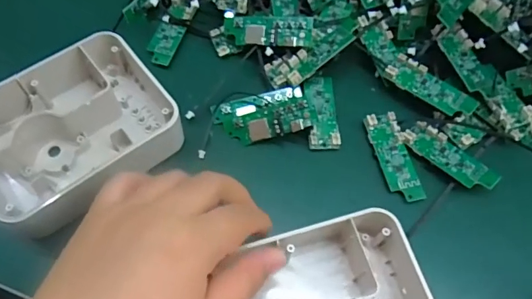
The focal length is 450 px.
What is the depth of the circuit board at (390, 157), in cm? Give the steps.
Edges: (375, 114), (409, 202)
Actual span: about 6.9 cm
Span in pixels = sqrt((409 - 375)^2 + (202 - 114)^2) = 94 px
Depth = focal length * actual span / span in pixels = 450 * 6.9 / 94 = 33.0 cm
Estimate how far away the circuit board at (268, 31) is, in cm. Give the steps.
Edges: (223, 30), (312, 32)
Actual span: about 7.0 cm
Span in pixels = sqrt((312 - 223)^2 + (32 - 30)^2) = 89 px
Depth = focal length * actual span / span in pixels = 450 * 7.0 / 89 = 35.4 cm
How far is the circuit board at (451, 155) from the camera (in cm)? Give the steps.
Edges: (406, 128), (493, 187)
Actual span: about 7.6 cm
Span in pixels = sqrt((493 - 406)^2 + (187 - 128)^2) = 105 px
Depth = focal length * actual span / span in pixels = 450 * 7.6 / 105 = 32.6 cm
